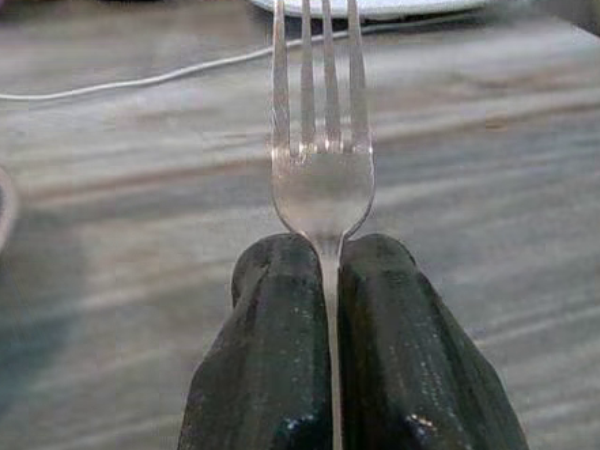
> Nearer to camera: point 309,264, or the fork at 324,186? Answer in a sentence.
The nearer one is point 309,264.
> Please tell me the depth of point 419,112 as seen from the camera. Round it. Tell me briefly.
Maybe 28 centimeters.
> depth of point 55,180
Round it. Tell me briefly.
About 24 centimeters.
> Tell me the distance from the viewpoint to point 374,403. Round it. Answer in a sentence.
I'd estimate 6 centimeters.
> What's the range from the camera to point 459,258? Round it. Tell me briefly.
Approximately 18 centimeters.
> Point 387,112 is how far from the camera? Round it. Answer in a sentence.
The camera is 28 centimeters from point 387,112.
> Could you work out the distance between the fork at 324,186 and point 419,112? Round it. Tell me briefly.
Around 17 centimeters.
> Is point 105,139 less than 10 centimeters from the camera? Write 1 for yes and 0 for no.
0
